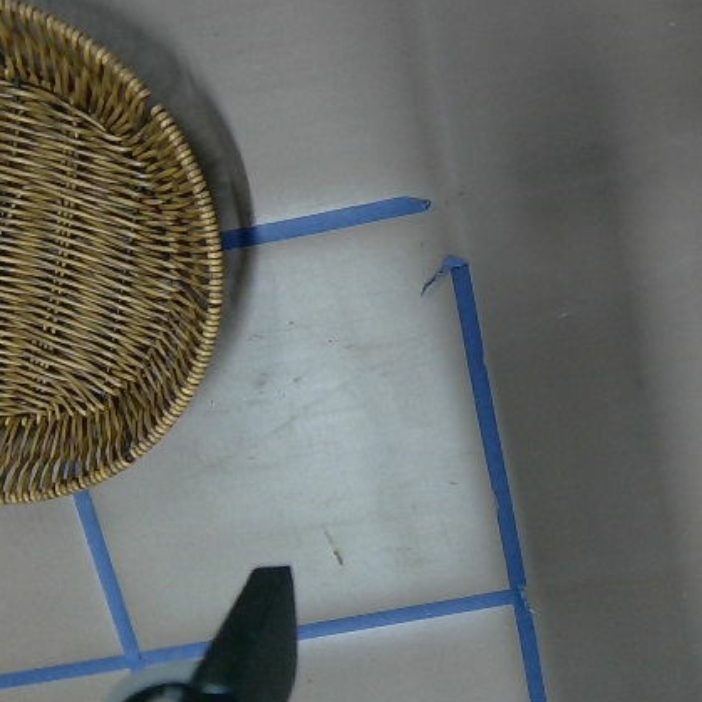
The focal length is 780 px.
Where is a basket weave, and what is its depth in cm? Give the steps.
Position in the image: (66, 237)
Edge pixels: (67, 25), (67, 493)
Size in pixels = 493 − 25 = 468 px
Real size ≈ 22.9 cm
Distance = focal length × real size / size in pixels = 780 × 22.9 / 468 = 38.2 cm
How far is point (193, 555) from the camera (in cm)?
45.6
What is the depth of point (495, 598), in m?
0.463
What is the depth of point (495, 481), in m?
0.446
